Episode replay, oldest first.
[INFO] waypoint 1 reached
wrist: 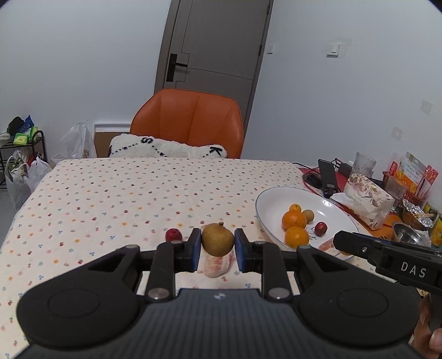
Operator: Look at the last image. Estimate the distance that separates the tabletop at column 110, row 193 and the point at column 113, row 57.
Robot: Approximately 145.9 cm.
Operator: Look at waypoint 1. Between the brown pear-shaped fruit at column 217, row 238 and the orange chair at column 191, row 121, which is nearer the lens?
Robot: The nearer one is the brown pear-shaped fruit.
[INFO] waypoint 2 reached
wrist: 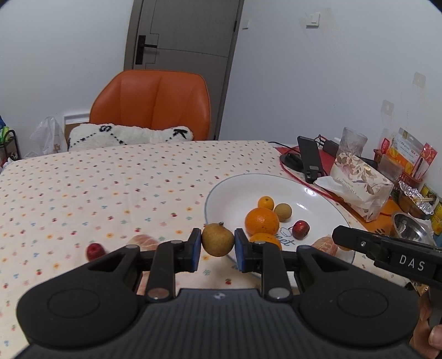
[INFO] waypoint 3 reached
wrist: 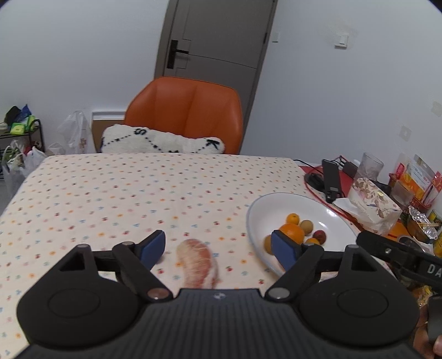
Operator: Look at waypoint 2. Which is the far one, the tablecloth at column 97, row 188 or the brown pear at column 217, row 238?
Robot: The tablecloth, I'd say.
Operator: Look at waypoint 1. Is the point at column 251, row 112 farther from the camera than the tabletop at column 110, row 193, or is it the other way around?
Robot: the point at column 251, row 112
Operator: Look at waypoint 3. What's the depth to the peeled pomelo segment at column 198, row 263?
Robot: Looks like 23.4 cm.
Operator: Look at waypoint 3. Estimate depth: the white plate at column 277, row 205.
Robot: Approximately 35.3 cm.
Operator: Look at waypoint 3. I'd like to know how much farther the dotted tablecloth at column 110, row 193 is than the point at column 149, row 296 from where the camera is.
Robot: Roughly 27.0 cm.
